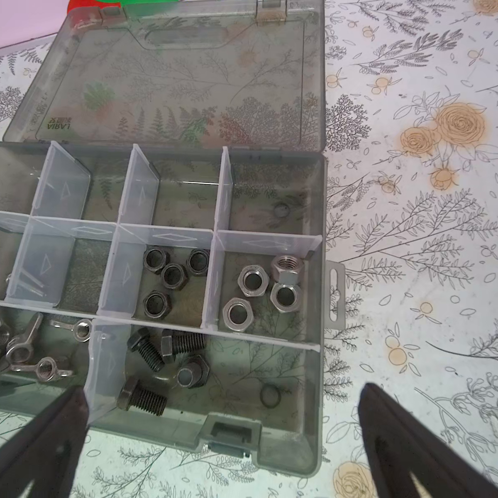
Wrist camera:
To line up with the lid, the gripper must shift left.
The axial distance from the jaws to the lid is 29.0 cm.
